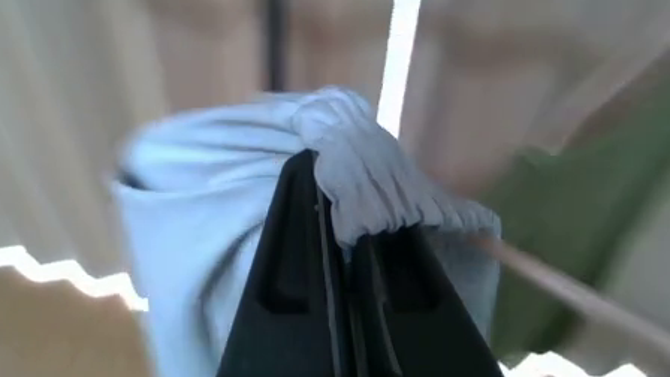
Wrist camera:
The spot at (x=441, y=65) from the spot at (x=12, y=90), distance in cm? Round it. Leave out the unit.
71
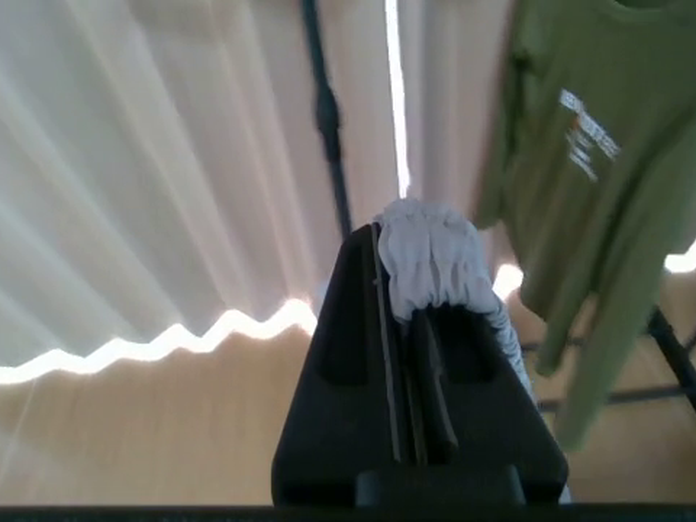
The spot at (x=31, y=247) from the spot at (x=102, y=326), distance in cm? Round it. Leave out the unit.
30
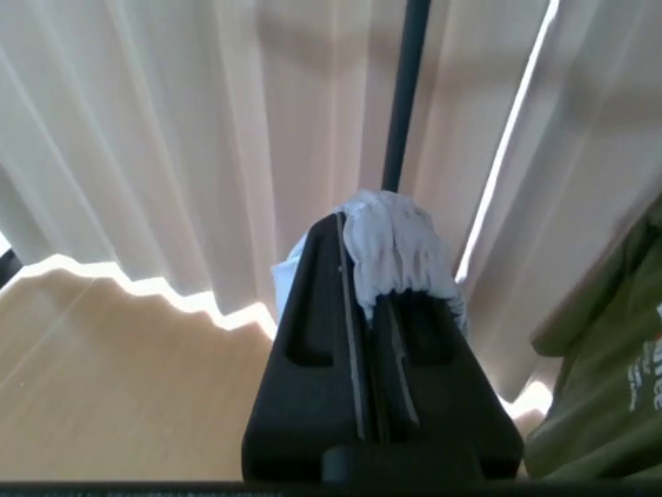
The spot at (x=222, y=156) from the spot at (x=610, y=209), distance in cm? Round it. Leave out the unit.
62
